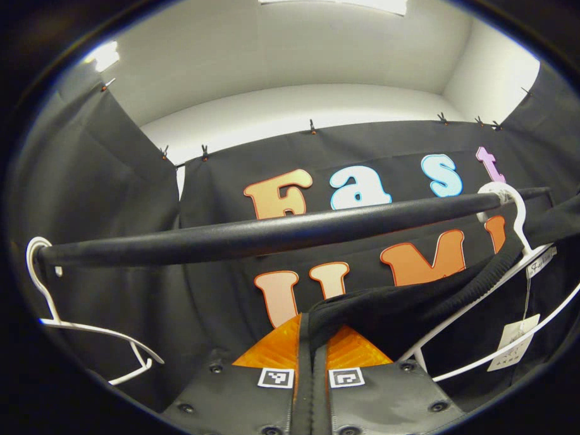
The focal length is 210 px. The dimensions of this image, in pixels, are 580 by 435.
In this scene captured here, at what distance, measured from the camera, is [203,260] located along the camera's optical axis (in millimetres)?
80

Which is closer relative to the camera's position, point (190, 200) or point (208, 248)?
point (208, 248)

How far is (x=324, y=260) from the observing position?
0.618 metres

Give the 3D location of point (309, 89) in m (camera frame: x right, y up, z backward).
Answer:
(0.172, 1.614, -1.819)

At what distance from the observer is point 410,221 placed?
0.283 feet

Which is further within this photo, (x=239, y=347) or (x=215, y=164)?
(x=215, y=164)

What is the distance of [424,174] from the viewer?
67.2 centimetres

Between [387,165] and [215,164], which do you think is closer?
[387,165]

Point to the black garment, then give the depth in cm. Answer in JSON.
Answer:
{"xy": [413, 305], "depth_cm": 10.7}

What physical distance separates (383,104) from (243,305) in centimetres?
222.4

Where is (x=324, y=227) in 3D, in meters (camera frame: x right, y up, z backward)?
(0.014, -0.005, -0.082)

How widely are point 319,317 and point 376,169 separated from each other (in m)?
0.792

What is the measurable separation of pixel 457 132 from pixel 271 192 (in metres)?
0.957

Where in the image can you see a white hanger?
(518, 226)

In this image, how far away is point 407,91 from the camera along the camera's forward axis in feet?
5.409

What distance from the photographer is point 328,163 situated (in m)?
0.821

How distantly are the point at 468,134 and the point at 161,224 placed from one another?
4.700 ft

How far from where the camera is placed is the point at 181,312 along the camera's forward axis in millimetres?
544

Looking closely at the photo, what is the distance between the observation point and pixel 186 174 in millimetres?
941

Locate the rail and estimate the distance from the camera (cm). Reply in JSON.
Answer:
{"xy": [287, 232], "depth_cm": 8.1}
